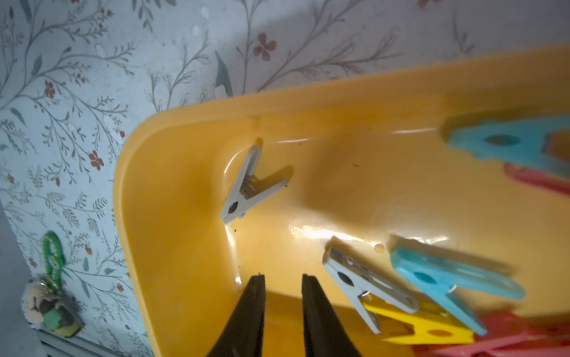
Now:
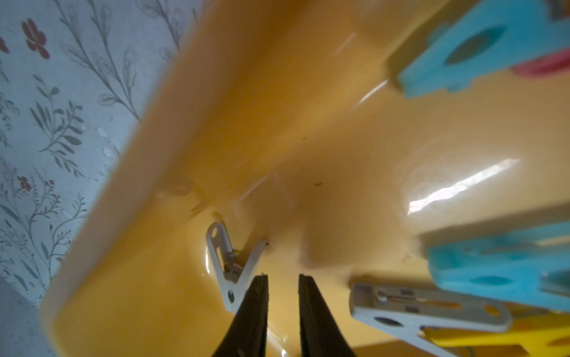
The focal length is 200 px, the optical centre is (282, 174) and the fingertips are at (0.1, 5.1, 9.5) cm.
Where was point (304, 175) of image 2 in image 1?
[349, 153]
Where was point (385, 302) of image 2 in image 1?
[350, 265]
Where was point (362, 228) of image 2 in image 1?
[362, 210]
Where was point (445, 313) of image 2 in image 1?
[384, 289]
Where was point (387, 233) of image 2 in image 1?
[375, 223]
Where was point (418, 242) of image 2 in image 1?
[392, 239]
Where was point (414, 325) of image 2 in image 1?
[361, 288]
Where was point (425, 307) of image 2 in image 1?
[374, 280]
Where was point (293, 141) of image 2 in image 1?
[357, 126]
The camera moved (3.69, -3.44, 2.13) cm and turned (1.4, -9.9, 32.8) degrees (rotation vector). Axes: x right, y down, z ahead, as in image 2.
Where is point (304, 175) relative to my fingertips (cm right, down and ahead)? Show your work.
Same point in image 1: (349, 153)
Lens distortion: small
With the camera's turn undone = (349, 153) rotated by (-1.4, 9.9, -32.8) degrees = (365, 111)
Parallax in y = 111 - 175 = -64 px
Pixels from centre = 111 - 174 = -63 px
Depth = (focal length · move down - pixels from centre · move ahead) / parallax = (200 · (-3.44) - (-63) · 2.13) / (-64) = (-688 - (-134.19)) / (-64) = -553.81 / (-64) = 8.7 cm
Right of the camera = (x - centre x) · depth / focal length = (304 - 282) · 8.7 / 200 = 1.0 cm
Down from the camera = (y - centre y) · depth / focal length = (175 - 174) · 8.7 / 200 = 0.0 cm
Offset = (right, down, depth) - fingertips = (1.0, 0.0, 8.7) - (0.1, 5.1, 9.5) = (0.9, -5.1, -0.8) cm
Between the fingers? no
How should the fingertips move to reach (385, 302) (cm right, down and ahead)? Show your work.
Same point in image 1: (350, 265)
Lens distortion: small
With the camera's turn undone = (350, 265) rotated by (-1.4, 9.9, -32.8) degrees = (436, 213)
Parallax in y = 213 - 302 = -89 px
Pixels from centre = 213 - 174 = 39 px
Depth = (focal length · move down - pixels from centre · move ahead) / parallax = (200 · (-3.44) - 39 · 2.13) / (-89) = (-688 - 83.07) / (-89) = -771.07 / (-89) = 8.7 cm
Right of the camera ≈ 4.5 cm
Down from the camera ≈ 5.2 cm
Offset = (right, down, depth) - fingertips = (4.5, 5.2, 8.7) - (0.1, 5.1, 9.5) = (4.4, 0.1, -0.8) cm
Between the fingers? maybe
